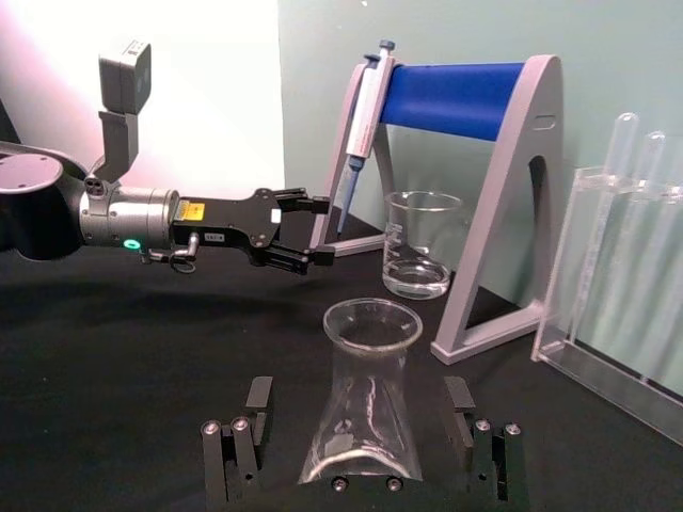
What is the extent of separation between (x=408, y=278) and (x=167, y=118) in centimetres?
76.5

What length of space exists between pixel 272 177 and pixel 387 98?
0.68 m

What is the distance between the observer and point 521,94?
341 mm

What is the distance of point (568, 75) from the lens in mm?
409

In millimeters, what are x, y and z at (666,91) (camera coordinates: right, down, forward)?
(267, -135, 339)

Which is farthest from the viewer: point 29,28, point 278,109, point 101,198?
point 278,109

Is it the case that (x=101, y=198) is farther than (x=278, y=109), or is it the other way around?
(x=278, y=109)

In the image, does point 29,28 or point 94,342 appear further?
point 29,28

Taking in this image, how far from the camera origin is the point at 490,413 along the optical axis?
1.118 ft

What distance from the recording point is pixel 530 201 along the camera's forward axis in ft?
1.55

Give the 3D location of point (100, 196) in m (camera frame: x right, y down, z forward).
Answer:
(-0.202, -0.050, 0.354)

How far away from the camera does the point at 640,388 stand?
1.187 feet

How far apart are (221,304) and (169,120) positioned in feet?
2.22

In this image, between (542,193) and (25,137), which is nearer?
(542,193)

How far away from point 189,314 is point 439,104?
1.164ft

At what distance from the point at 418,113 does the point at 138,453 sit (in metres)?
0.41

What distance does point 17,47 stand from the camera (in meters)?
0.84

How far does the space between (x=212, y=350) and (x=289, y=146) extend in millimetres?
756

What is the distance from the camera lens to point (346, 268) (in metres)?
0.60

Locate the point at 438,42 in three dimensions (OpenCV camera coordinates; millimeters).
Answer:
(132, -285, 556)

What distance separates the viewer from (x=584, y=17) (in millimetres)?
386

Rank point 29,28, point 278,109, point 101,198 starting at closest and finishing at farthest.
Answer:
point 101,198 → point 29,28 → point 278,109

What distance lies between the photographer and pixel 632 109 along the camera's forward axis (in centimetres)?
36.4
